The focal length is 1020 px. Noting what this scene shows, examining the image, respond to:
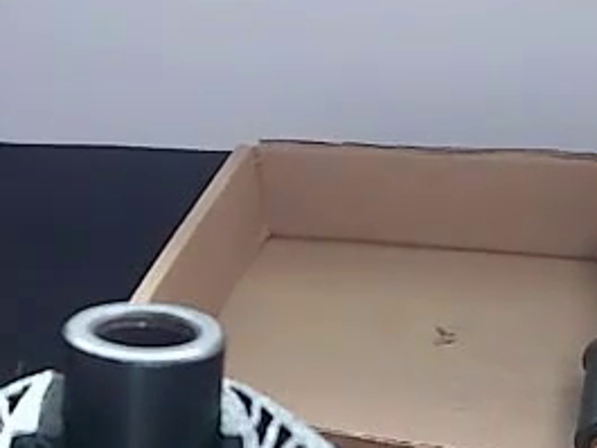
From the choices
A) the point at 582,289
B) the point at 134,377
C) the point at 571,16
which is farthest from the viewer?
the point at 571,16

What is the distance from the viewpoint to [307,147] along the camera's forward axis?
0.38 m

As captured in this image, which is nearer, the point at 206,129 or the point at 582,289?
the point at 582,289

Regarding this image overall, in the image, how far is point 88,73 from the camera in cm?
46.4

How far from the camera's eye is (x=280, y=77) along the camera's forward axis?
44.8cm

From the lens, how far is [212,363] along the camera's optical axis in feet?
0.39

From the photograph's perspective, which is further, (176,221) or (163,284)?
(176,221)

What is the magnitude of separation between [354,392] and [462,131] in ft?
0.55

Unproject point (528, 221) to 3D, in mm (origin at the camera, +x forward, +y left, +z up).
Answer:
(370, -79, 1)

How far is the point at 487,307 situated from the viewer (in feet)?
1.15

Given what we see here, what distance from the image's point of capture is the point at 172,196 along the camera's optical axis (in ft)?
1.42

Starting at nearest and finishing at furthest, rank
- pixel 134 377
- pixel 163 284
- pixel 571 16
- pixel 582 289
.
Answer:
pixel 134 377 → pixel 163 284 → pixel 582 289 → pixel 571 16

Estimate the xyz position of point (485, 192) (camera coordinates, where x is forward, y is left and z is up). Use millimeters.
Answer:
(369, -64, 11)

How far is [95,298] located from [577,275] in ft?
0.55

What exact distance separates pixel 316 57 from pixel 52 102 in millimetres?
128

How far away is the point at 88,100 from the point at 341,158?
15.1 centimetres

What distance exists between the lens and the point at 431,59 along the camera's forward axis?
431 mm

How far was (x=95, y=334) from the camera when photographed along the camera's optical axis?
0.12 meters

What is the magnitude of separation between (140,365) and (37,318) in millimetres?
258

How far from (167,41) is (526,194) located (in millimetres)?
173

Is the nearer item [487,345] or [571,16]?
[487,345]

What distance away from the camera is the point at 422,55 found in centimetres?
43.1

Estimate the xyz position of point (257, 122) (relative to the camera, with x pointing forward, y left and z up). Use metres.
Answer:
(0.460, 0.018, 0.045)
